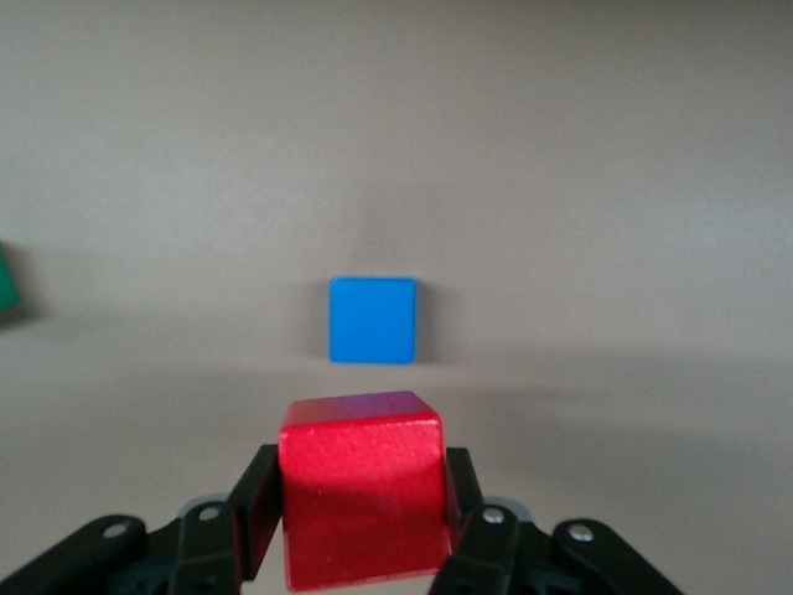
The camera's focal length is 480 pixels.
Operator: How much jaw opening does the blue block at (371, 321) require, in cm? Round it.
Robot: Maybe 5 centimetres.
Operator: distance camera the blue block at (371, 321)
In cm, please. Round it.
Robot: 26 centimetres.
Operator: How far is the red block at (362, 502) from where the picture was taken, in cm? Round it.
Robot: That's 15 centimetres.
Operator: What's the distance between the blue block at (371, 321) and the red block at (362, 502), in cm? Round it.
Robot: My estimate is 12 centimetres.
